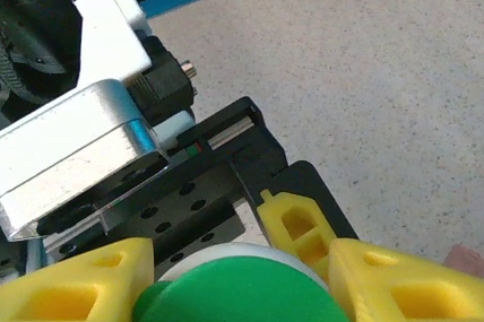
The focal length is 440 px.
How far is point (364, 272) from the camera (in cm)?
7.4
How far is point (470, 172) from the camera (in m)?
0.43
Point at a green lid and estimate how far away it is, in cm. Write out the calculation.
Position in the image: (236, 309)
Edges: (135, 309), (340, 309)
Apparent size = 340 − 135 = 205 px
Actual size ≈ 3.4 cm
Depth = focal length × actual size / apparent size = 440 × 3.4 / 205 = 7.3 cm
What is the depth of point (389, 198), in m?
0.43
